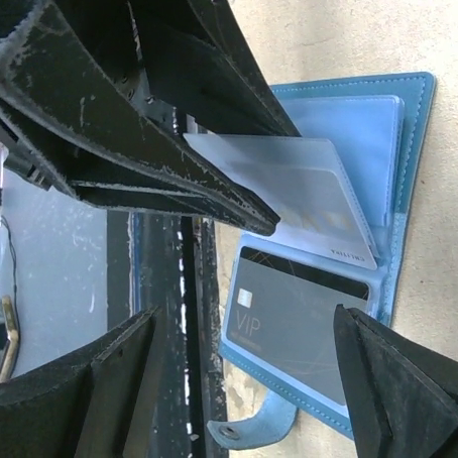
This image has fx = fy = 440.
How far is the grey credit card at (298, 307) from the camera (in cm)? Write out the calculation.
Real size ≈ 5.4 cm
Opposite edges: (279, 369), (311, 267)
Size in the image = √((311 − 279)² + (369 − 267)²) = 107 px
Distance from the camera = focal length × real size / size in the image = 440 × 5.4 / 107 = 22.2 cm
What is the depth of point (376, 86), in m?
0.19
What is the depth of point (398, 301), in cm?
18.2
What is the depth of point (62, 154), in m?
0.14
